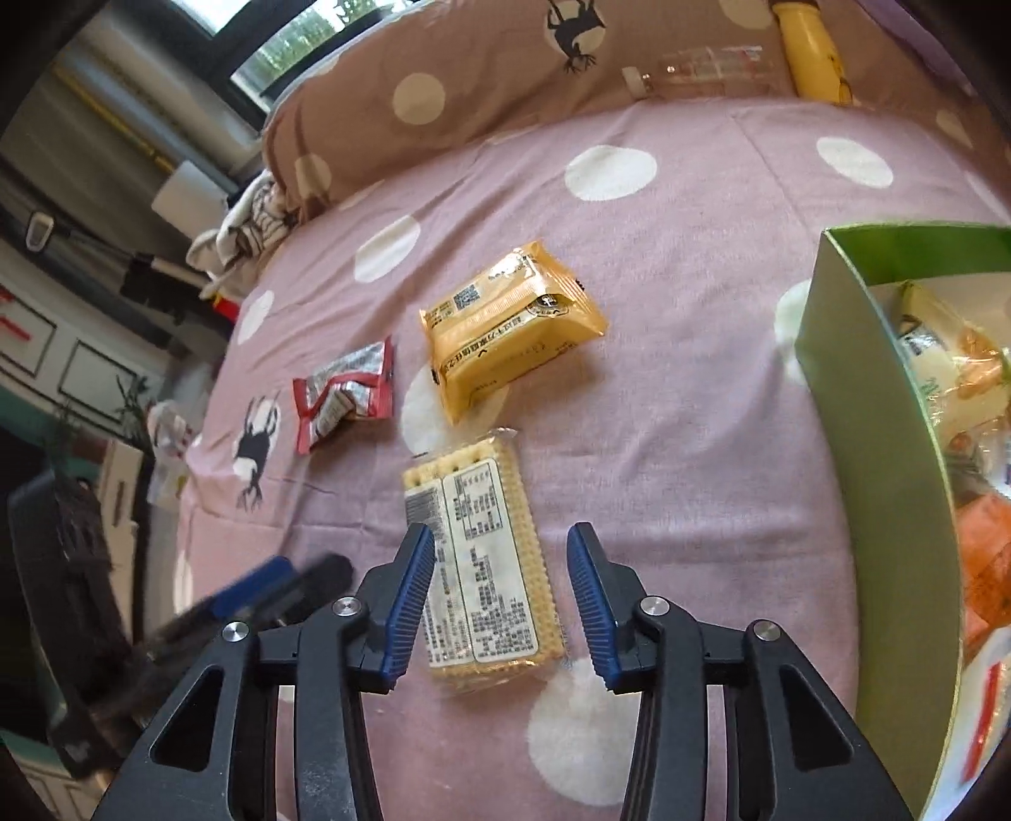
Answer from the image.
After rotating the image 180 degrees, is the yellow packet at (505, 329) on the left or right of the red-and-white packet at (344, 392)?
Left.
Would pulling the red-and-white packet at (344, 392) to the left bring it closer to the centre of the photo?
No.
